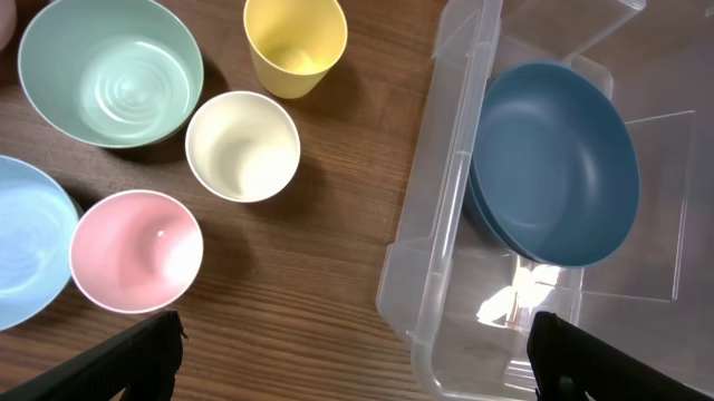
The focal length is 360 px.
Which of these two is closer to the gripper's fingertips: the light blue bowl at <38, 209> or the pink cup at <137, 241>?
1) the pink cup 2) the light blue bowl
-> 1
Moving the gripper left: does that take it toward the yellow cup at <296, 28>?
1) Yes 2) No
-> 1
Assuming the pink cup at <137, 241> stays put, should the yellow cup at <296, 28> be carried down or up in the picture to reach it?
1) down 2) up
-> 1
